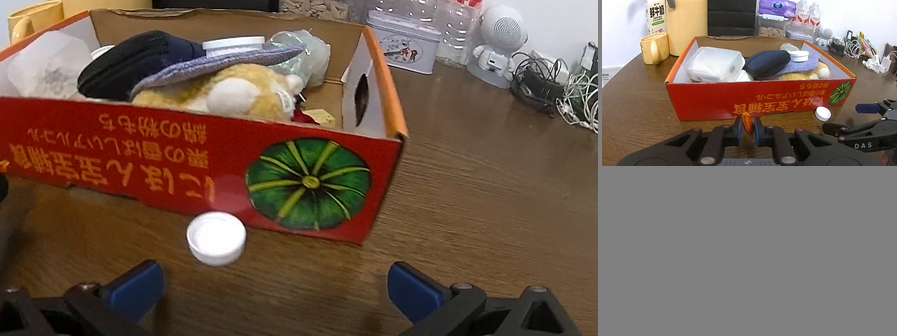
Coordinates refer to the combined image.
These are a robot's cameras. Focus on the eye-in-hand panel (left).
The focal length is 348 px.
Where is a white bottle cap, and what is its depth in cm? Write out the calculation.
Pixel: (216, 238)
Endpoints: (186, 238), (245, 238)
Apparent span = 245 − 186 = 59 px
True span ≈ 3.1 cm
Depth = focal length × true span / apparent span = 348 × 3.1 / 59 = 18.3 cm
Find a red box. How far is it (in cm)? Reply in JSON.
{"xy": [164, 167], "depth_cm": 17.2}
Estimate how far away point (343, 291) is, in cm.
16.4
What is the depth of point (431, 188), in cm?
23.5
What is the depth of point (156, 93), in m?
0.178
